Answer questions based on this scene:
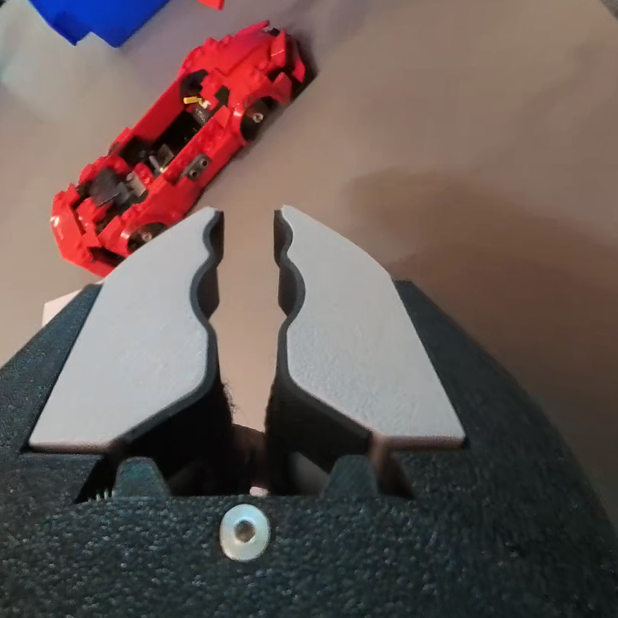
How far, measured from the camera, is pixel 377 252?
17.4 centimetres

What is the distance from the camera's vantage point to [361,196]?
7.16 inches

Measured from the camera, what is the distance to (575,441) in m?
0.139

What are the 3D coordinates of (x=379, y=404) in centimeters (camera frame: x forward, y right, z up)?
(7.5, 1.0, -1.4)

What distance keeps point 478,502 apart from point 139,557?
4.4 cm

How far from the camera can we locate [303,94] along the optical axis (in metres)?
0.208

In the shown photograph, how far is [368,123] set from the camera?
188 mm

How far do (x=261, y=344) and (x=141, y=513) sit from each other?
133mm

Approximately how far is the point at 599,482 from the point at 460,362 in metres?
0.080

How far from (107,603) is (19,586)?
1.0 centimetres

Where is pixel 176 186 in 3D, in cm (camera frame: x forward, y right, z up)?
(20.6, -7.1, 6.7)

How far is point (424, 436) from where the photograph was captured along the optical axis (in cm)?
7.1

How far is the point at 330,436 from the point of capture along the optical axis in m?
0.074

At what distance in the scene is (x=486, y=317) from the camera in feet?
0.504

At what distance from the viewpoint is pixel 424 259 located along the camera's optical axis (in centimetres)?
16.6

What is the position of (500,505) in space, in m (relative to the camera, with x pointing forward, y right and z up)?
(0.065, 0.024, -0.024)

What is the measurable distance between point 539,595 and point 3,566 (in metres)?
0.058
